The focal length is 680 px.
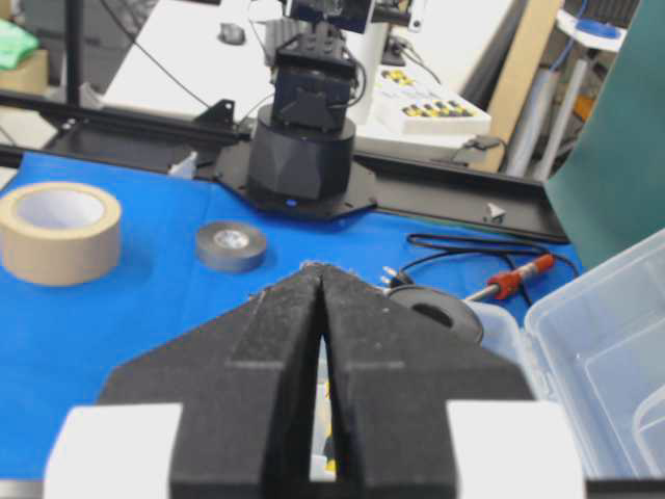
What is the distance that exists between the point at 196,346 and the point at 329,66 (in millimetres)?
631

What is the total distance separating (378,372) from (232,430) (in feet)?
0.068

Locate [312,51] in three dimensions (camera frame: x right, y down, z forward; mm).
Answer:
(-16, -210, 683)

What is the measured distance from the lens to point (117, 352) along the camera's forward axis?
55.4 cm

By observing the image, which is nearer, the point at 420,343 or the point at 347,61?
the point at 420,343

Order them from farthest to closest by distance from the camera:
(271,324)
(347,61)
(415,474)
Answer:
1. (347,61)
2. (271,324)
3. (415,474)

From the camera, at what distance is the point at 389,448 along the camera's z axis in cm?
7.7

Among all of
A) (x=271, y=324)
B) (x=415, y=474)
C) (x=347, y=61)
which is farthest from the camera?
(x=347, y=61)

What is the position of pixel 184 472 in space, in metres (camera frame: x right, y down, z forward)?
(-0.017, 0.025, 0.078)

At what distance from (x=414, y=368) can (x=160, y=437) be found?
0.033 metres

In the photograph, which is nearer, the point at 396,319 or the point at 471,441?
the point at 471,441

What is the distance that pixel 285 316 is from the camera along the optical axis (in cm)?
11.1

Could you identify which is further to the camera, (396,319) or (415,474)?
(396,319)

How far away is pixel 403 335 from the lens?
10.2 centimetres

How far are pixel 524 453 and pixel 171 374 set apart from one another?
0.146ft

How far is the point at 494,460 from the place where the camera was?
0.077 metres

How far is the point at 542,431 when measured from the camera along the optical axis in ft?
0.255

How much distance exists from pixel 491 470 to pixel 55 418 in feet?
1.545

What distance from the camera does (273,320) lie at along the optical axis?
111 millimetres

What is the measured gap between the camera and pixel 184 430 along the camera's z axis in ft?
0.256

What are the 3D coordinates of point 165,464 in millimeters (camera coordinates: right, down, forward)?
(-19, 24, 78)

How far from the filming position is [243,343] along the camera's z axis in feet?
0.326
